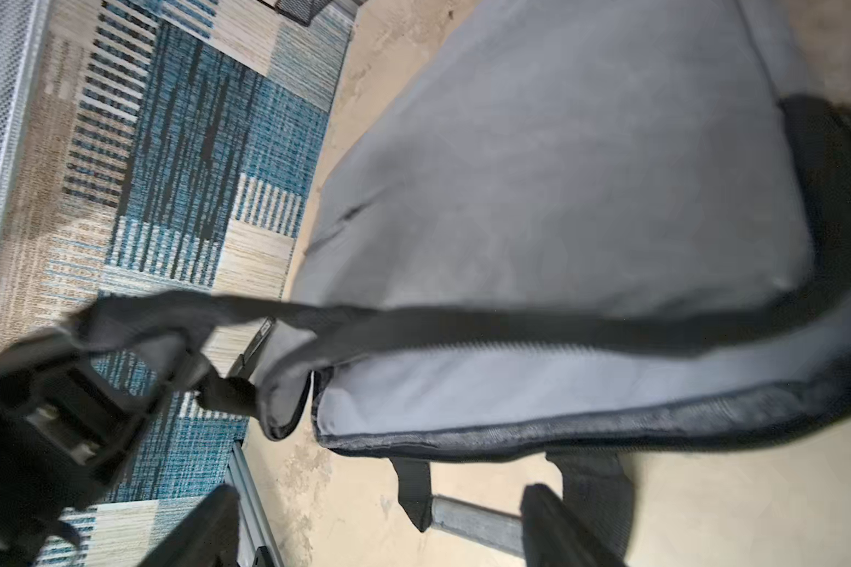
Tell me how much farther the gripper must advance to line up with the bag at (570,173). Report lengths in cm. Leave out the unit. 12.5
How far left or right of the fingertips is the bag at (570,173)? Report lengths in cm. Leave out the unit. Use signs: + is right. 9.2
